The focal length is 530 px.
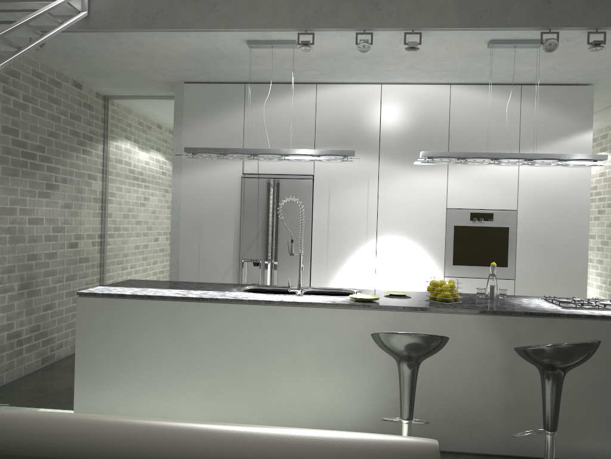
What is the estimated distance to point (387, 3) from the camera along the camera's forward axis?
397 centimetres

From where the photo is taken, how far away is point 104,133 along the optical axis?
253 inches

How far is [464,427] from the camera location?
11.6 feet

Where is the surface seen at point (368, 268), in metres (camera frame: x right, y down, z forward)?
(0.65, 0.40, 5.49)

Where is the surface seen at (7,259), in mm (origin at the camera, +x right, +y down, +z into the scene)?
(-2656, 263, 4715)

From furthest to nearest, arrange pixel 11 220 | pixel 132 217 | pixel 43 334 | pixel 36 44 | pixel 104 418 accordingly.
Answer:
pixel 132 217 → pixel 43 334 → pixel 11 220 → pixel 36 44 → pixel 104 418

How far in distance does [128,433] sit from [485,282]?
13.7 ft

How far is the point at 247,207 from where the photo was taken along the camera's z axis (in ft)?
18.3

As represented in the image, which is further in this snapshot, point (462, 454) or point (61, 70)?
point (61, 70)

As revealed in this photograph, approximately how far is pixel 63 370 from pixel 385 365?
3.40 metres

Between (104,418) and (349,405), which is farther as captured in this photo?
(349,405)

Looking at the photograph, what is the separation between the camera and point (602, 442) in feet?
11.4

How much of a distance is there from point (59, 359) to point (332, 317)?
3.48m

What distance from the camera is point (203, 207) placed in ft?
18.5

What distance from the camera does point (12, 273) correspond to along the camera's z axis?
4.79m

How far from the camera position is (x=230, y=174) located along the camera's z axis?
5621 millimetres

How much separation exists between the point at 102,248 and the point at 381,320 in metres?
4.14

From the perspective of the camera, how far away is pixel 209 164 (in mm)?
5643

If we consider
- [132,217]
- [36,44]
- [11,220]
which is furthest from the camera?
[132,217]

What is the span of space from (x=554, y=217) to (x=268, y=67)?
10.5ft

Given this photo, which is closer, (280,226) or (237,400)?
(237,400)

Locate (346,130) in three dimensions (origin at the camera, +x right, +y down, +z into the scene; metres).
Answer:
(0.42, -1.03, 5.50)

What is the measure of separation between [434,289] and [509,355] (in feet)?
2.23
